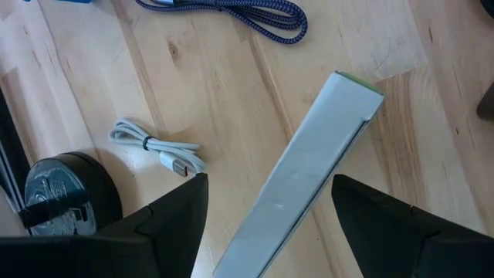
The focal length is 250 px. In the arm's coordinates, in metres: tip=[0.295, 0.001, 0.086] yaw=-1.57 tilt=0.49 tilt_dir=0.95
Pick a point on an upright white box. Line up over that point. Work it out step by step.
Upright white box: at (297, 181)
Going straight down, the gripper lands at: (272, 184)
Offset right in the picture ≈ 0.018 m
Offset up in the picture ≈ 0.010 m
Picture right, in the arm's axes = (cos(yaw), sin(yaw)) = (cos(-1.57), sin(-1.57)) = (0.001, -1.000)
Picture up, in the arm's axes = (-sin(yaw), cos(yaw)) = (1.000, 0.001)
Move = offset right × picture right + offset up × picture up = 0.018 × (0.001, -1.000) + 0.010 × (1.000, 0.001) = (0.010, -0.018) m
Target = tip + move = (0.295, 0.001) + (0.010, -0.018) = (0.305, -0.017) m
Distance to move = √(0.010² + (-0.018)²) = 0.021 m
Lined up to begin with (within 0.02 m)? 0.021 ≥ 0.02, so no
